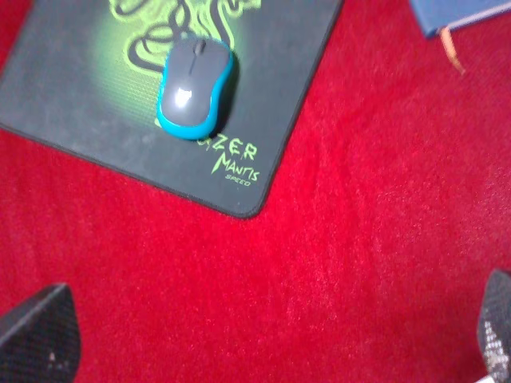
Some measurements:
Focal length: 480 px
Q: Test: the mouse width greater than 8 cm? Reply YES or NO.
A: NO.
Q: Camera distance of the notebook? Answer in centimeters.
A: Approx. 46 cm.
Q: Work out how far the red cloth seen at [354, 281] is from the notebook seen at [435, 15]. Answer in centimeters.
A: Approx. 26 cm.
